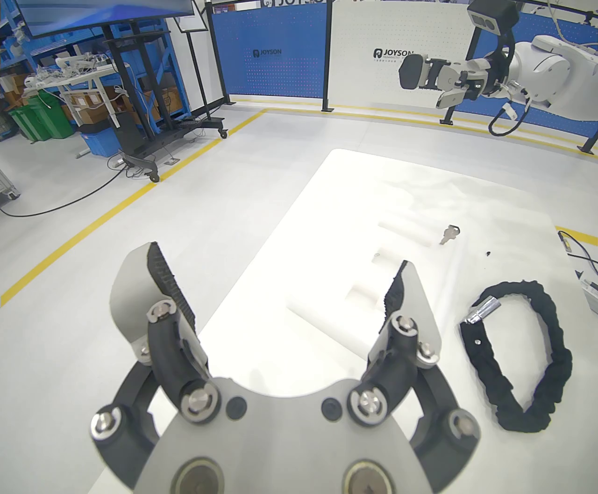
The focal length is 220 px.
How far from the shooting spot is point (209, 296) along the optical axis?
40.44 inches

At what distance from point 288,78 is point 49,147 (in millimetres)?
3141

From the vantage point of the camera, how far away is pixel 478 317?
0.304 meters

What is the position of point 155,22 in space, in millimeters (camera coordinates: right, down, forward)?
(-1243, -2199, 1943)

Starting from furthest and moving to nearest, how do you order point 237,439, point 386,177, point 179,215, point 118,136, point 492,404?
point 118,136 > point 179,215 > point 386,177 > point 492,404 > point 237,439

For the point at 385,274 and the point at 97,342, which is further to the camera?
the point at 97,342

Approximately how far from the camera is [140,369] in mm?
77

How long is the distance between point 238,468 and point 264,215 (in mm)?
1405

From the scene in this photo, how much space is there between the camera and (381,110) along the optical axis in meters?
2.654

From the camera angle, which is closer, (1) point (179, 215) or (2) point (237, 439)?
(2) point (237, 439)

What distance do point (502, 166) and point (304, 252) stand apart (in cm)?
233.4

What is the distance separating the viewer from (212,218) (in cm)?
143.1

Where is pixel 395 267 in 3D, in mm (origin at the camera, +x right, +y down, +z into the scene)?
(182, 27, 364)

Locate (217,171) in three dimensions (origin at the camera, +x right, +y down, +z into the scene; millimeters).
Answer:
(-570, -667, 1860)

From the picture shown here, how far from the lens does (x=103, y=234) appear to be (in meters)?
1.368

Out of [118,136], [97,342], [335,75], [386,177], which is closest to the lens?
[386,177]

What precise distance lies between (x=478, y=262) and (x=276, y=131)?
2.468m

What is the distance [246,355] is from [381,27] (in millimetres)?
3144

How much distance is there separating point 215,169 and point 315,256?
1797mm

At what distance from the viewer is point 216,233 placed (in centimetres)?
132.8

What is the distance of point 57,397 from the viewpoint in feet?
2.417

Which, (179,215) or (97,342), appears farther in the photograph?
(179,215)

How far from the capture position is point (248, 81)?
2.973 meters
